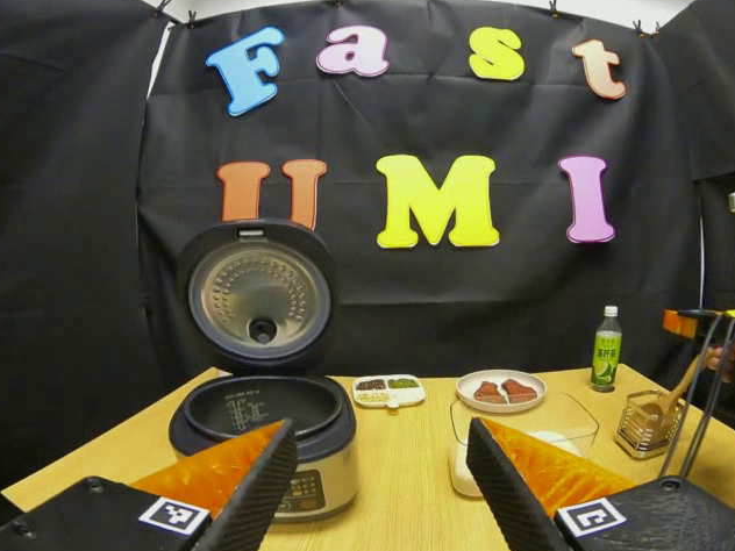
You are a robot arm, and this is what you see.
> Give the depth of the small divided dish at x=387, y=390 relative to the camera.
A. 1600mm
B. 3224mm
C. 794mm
C
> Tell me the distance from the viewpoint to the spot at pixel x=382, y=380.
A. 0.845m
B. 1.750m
A
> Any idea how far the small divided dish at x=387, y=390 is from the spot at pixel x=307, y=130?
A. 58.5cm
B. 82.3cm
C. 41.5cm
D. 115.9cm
B
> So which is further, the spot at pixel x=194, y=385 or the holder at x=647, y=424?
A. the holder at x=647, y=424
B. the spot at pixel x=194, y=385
B
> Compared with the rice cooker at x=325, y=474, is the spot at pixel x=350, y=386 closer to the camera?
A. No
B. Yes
A
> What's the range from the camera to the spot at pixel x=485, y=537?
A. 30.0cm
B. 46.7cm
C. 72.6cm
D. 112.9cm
A
